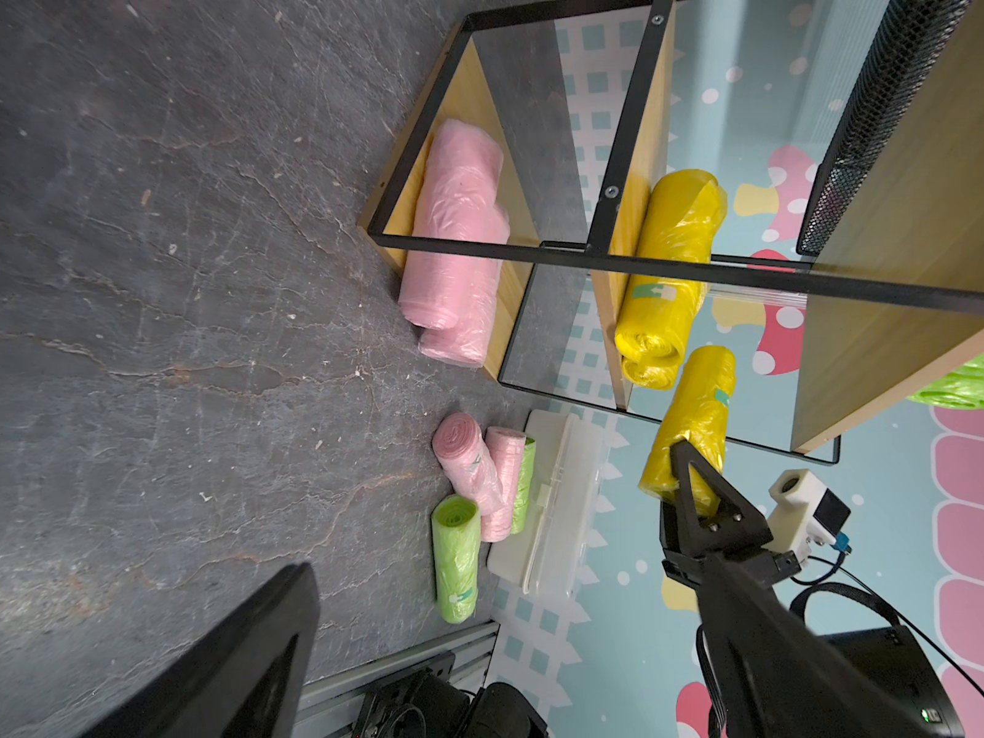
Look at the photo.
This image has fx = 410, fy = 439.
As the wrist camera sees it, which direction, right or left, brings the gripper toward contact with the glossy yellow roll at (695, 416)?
right
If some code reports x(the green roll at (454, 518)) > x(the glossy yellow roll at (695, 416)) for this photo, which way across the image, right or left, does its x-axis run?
left
